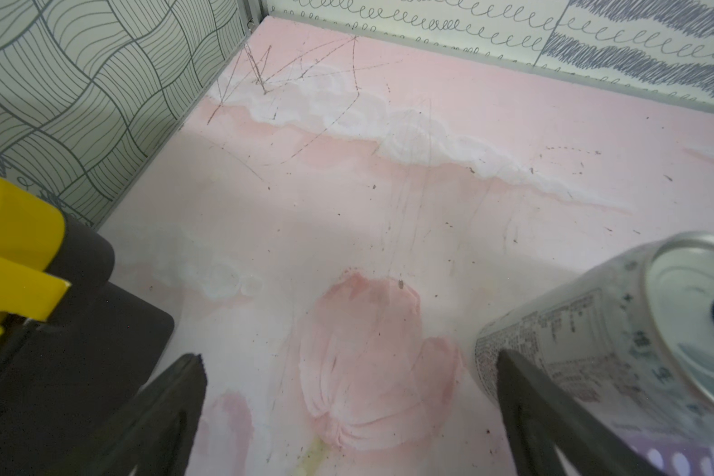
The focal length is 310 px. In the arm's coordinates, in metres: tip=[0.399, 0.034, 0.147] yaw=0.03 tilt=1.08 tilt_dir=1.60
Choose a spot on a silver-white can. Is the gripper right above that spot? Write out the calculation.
Silver-white can: pixel (661, 338)
Where the gripper would land: (350, 398)
Gap right in the image: about 0.086 m
Gap up in the image: about 0.004 m
Image right, in the arm's axes = (cos(yaw), sin(yaw)) = (cos(0.03), sin(0.03)) = (1.000, 0.030)
Image up, in the arm's axes = (-sin(yaw), cos(yaw)) = (-0.030, 1.000)
Move = gap right * image right + gap up * image up = 0.086 * (1.000, 0.030) + 0.004 * (-0.030, 1.000) = (0.086, 0.007) m
New position = tip + move = (0.399, 0.034) + (0.086, 0.007) = (0.485, 0.041) m
Distance to move = sqrt(0.086^2 + 0.007^2) = 0.086 m
Lined up (within 0.02 m)? 0.086 >= 0.02, so no
